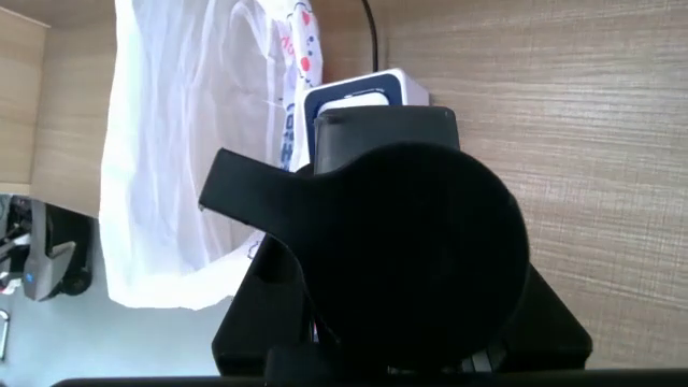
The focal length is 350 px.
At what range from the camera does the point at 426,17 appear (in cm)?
32.2

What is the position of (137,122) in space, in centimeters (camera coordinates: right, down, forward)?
(-18.8, -6.4, 32.0)

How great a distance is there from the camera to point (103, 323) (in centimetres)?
172.2

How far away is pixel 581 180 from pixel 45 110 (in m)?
0.851

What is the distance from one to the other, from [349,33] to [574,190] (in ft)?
0.806

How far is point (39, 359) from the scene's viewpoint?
1.991 metres

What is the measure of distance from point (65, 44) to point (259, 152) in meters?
0.545

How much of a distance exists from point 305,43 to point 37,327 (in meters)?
2.613

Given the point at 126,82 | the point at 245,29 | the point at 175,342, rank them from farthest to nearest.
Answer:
the point at 175,342
the point at 245,29
the point at 126,82

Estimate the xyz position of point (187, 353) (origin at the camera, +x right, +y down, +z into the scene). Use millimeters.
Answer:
(-633, 659, 1429)

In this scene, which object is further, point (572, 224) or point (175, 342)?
point (175, 342)

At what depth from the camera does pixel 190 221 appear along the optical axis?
1.282ft

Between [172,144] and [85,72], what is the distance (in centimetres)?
38.7

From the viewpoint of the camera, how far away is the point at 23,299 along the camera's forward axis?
2140mm

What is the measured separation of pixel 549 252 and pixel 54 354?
2.546 meters

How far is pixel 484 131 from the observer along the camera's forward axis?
29.1 cm

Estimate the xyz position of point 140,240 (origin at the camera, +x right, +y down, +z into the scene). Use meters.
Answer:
(-0.189, 0.045, 0.327)

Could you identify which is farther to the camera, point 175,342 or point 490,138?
point 175,342

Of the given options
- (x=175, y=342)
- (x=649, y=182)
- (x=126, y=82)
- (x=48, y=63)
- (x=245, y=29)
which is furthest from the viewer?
(x=175, y=342)

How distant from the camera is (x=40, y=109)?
2.194ft

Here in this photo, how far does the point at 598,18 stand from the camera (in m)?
0.261

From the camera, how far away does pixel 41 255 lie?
5.294ft
